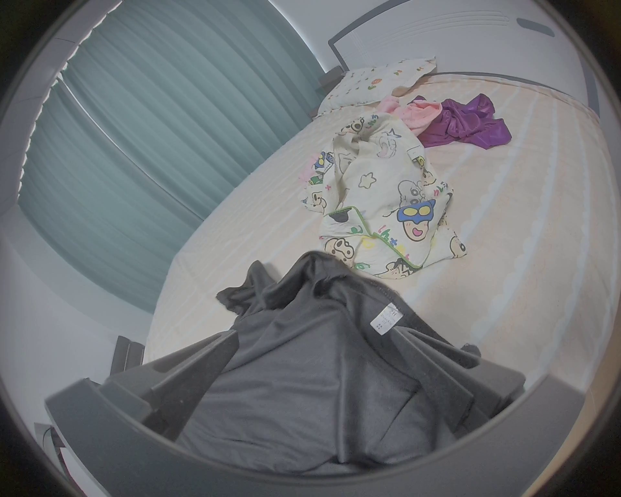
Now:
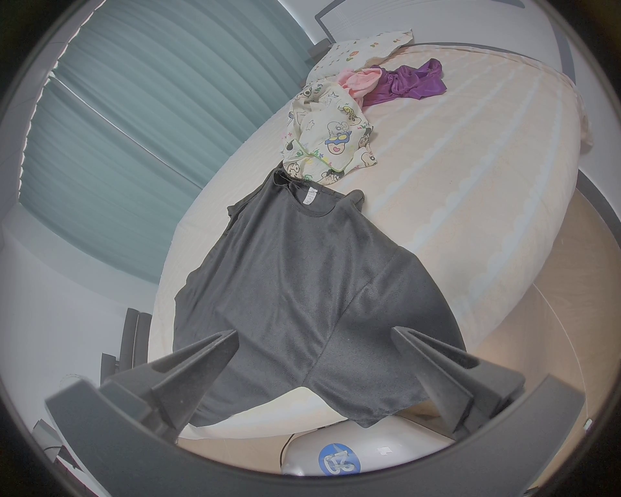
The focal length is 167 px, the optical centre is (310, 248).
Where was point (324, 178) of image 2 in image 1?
[389, 271]
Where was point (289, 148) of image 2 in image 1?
[340, 218]
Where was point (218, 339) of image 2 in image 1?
on the gripper
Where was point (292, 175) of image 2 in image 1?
[339, 260]
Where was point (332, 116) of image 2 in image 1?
[404, 171]
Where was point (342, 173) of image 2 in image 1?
[419, 268]
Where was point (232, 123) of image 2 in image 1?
[238, 152]
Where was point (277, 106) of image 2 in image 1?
[286, 137]
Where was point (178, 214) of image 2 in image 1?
[176, 243]
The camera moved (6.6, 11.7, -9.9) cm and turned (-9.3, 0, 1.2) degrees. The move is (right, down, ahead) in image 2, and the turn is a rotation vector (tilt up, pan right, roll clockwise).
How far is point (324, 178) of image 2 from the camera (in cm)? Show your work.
Same point in image 1: (389, 271)
Lens distortion: small
Without the rotation = (389, 271) rotated by (9.3, 0, -1.2) degrees = (389, 242)
Shift in x = 389 − 324 = 65 px
Pixels from centre = 389 − 310 = 79 px
Depth = (focal length × move right − pixels from centre × move ahead) / shift = (167 × 6.6 − 79 × (-9.9)) / 65 = (1102.2 − (-782.1)) / 65 = 1884.3 / 65 = 29.0 cm
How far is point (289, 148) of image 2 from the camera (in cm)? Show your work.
Same point in image 1: (340, 218)
Lens distortion: too large to triangulate
Estimated depth ≈ 26.6 cm
